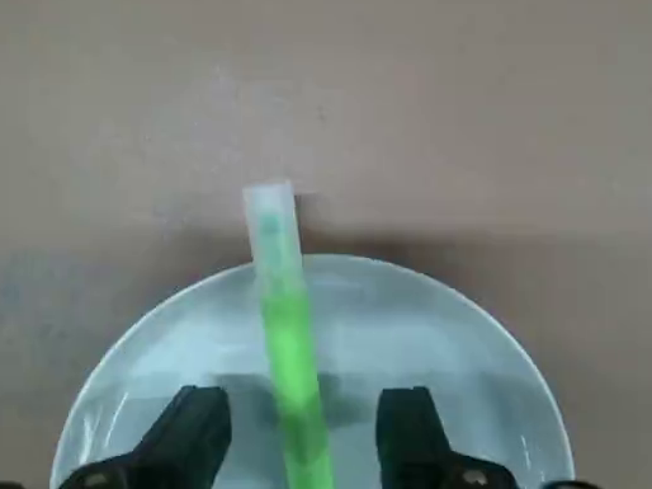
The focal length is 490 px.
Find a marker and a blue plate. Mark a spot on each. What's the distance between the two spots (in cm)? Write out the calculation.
Marker: pixel (288, 348), depth ≈ 16.2 cm
Blue plate: pixel (462, 338), depth ≈ 18.1 cm
Gap in the image plane ≈ 6.2 cm
Depth gap = 18.1 - 16.2 = 1.9 cm
Distance = √(gap in the image plane² + depth gap²) = √(6.2² + 1.9²) = 6.5 cm
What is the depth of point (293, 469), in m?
0.17
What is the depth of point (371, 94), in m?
0.18
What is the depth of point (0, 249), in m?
0.18
